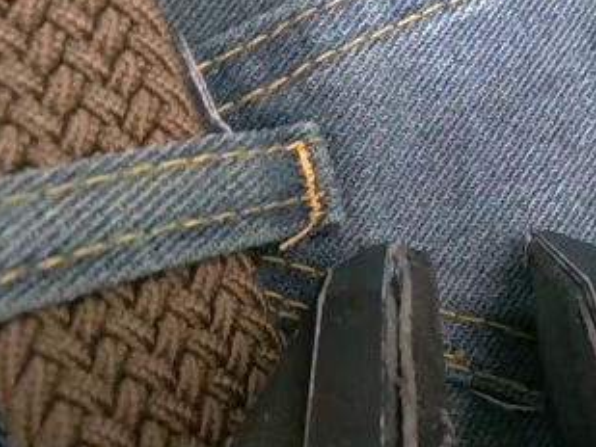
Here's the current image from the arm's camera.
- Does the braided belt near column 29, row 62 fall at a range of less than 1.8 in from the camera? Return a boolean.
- false
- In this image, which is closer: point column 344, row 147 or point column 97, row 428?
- Closer: point column 97, row 428
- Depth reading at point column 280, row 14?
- It's 4.1 in away.
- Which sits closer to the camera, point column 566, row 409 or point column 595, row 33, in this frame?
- Point column 566, row 409 is the nearer one.
